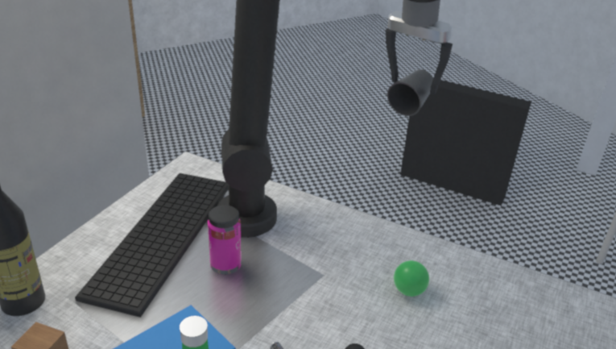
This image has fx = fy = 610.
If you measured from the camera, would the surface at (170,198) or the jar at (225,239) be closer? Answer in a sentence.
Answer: The jar at (225,239) sits closer.
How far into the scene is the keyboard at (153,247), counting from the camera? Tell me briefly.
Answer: About 121.2 centimeters.
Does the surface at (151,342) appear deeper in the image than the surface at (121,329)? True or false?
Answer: false
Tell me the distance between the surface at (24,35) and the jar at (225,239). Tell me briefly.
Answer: Straight line: 56.5 centimeters.
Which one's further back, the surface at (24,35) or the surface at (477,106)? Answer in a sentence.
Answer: The farther one is the surface at (477,106).
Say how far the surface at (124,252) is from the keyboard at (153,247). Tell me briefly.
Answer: roughly 5.6 centimeters
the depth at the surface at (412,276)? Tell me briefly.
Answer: Maybe 111.5 centimeters.
